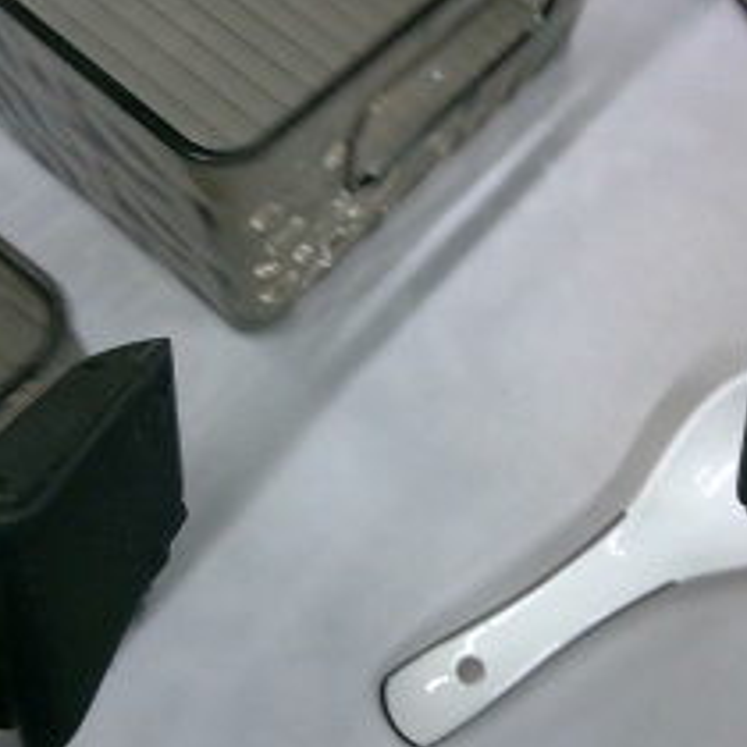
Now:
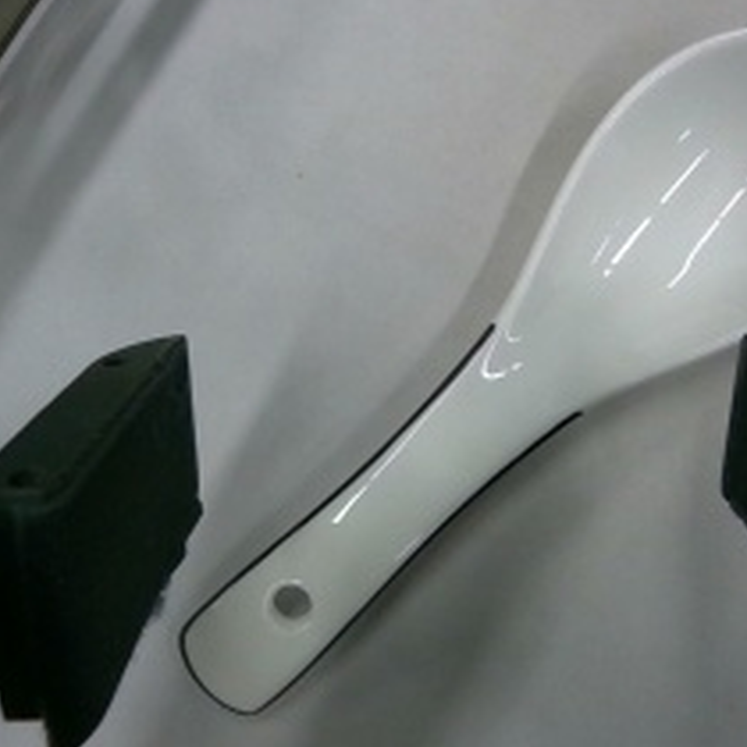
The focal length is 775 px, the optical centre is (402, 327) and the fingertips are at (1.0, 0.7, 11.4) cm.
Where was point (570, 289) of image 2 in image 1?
[678, 500]
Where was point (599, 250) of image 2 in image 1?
[701, 476]
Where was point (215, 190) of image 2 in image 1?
[446, 386]
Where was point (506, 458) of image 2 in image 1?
[626, 600]
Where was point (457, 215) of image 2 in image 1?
[600, 437]
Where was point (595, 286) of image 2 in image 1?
[696, 501]
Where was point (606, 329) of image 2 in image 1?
[699, 532]
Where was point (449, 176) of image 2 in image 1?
[600, 410]
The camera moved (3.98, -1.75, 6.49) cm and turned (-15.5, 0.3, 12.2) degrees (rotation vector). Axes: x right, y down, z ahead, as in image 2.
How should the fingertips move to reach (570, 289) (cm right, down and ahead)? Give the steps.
In image 1: (678, 500)
Lens distortion: small
Corrected for the turn = (678, 500) rotated by (15.5, -0.3, -12.2) degrees = (678, 228)
Shift in x = 678 - 570 = 108 px
Pixels from centre = 678 - 402 = 276 px
Depth = (focal length * move right - pixels from centre * move ahead) / shift = (775 * 3.98 - 276 * 6.49) / 108 = (3084.5 - 1791.24) / 108 = 1293.26 / 108 = 12.0 cm
Right of the camera = (x - centre x) * depth / focal length = (570 - 402) * 12.0 / 775 = 2.6 cm
Down from the camera = (y - centre y) * depth / focal length = (289 - 327) * 12.0 / 775 = -0.6 cm
From the fingertips = (right, down, depth) - fingertips = (2.6, -0.6, 12.0) - (1.0, 0.7, 11.4) = (1.6, -1.3, 0.6) cm
Would closing now pinch that exact spot? maybe
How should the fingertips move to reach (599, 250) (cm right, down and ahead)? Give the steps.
In image 1: (701, 476)
Lens distortion: small
Corrected for the turn = (701, 476) rotated by (15.5, -0.3, -12.2) degrees = (697, 200)
Shift in x = 697 - 599 = 98 px
Pixels from centre = 697 - 402 = 295 px
Depth = (focal length * move right - pixels from centre * move ahead) / shift = (775 * 3.98 - 295 * 6.49) / 98 = (3084.5 - 1914.55) / 98 = 1169.95 / 98 = 11.9 cm
Right of the camera = (x - centre x) * depth / focal length = (599 - 402) * 11.9 / 775 = 3.0 cm
Down from the camera = (y - centre y) * depth / focal length = (250 - 327) * 11.9 / 775 = -1.2 cm
From the fingertips = (right, down, depth) - fingertips = (3.0, -1.2, 11.9) - (1.0, 0.7, 11.4) = (2.0, -1.9, 0.5) cm
Would closing now pinch that exact spot? maybe
